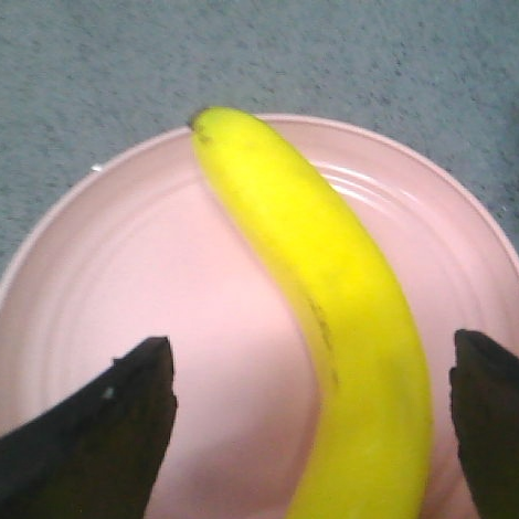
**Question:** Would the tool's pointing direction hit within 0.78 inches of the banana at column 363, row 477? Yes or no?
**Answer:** no

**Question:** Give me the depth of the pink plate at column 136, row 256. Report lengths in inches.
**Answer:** 9.0

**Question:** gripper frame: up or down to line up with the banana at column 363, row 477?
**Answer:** down

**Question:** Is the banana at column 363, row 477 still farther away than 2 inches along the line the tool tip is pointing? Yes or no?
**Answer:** no

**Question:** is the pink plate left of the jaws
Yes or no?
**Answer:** yes

